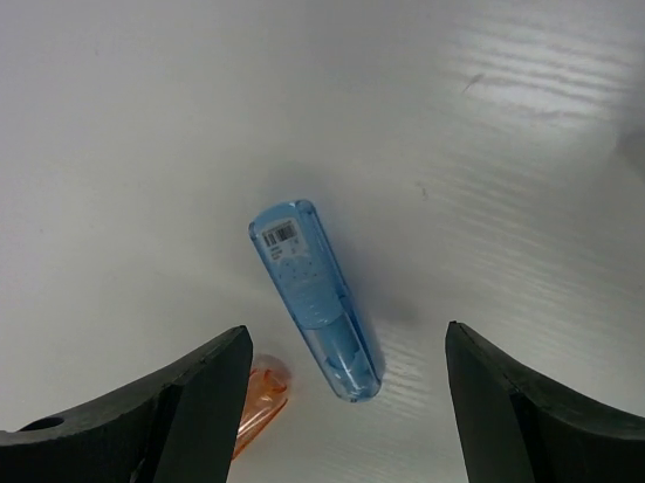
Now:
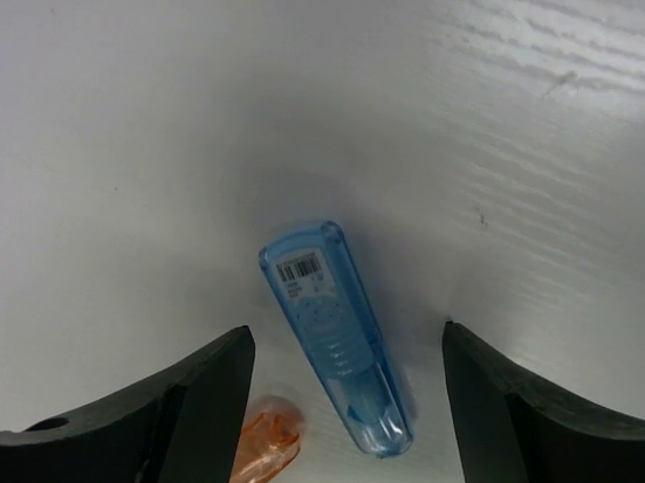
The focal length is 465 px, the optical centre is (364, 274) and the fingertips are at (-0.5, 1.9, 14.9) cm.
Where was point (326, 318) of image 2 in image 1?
[302, 275]
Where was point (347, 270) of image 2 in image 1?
[317, 235]
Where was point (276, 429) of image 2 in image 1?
[267, 381]
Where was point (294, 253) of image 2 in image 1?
[275, 222]
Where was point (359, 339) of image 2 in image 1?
[330, 293]
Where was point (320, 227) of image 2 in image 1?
[295, 202]
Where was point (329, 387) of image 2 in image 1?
[308, 338]
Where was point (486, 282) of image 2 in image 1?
[432, 242]
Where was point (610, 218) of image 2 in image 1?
[522, 185]
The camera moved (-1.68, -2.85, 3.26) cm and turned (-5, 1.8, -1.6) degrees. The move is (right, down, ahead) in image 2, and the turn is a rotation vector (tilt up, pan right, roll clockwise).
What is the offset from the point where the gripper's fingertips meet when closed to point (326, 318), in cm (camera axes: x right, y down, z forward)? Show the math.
In image 1: (302, 275)
Lens distortion: small
Without the rotation = (302, 275) rotated by (5, -1.8, 1.6) degrees = (287, 232)
Shift in y = 232 − 318 = -86 px
Pixels from centre = 232 − 274 = -42 px
Depth = (focal length × move down − pixels from centre × move ahead) / shift = (465 × (-2.85) − (-42) × 3.26) / (-86) = (-1325.25 − (-136.92)) / (-86) = -1188.33 / (-86) = 13.8 cm
Right of the camera = (x − centre x) × depth / focal length = (326 − 364) × 13.8 / 465 = -1.1 cm
Down from the camera = (y − centre y) × depth / focal length = (318 − 274) × 13.8 / 465 = 1.3 cm
From the fingertips = (right, down, depth) − fingertips = (-1.1, 1.3, 13.8) − (-0.5, 1.9, 14.9) = (-0.6, -0.6, -1.1) cm
If I closed now, would that point be between the fingertips? maybe
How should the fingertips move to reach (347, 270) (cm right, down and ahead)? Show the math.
In image 1: (317, 235)
Lens distortion: small
Without the rotation = (317, 235) rotated by (5, -1.8, 1.6) degrees = (303, 192)
Shift in y = 192 − 270 = -78 px
Pixels from centre = 192 − 274 = -82 px
Depth = (focal length × move down − pixels from centre × move ahead) / shift = (465 × (-2.85) − (-82) × 3.26) / (-78) = (-1325.25 − (-267.32)) / (-78) = -1057.93 / (-78) = 13.6 cm
Right of the camera = (x − centre x) × depth / focal length = (347 − 364) × 13.6 / 465 = -0.5 cm
Down from the camera = (y − centre y) × depth / focal length = (270 − 274) × 13.6 / 465 = -0.1 cm
From the fingertips = (right, down, depth) − fingertips = (-0.5, -0.1, 13.6) − (-0.5, 1.9, 14.9) = (0.0, -2.0, -1.3) cm
If I closed now, would that point be between the fingertips? no
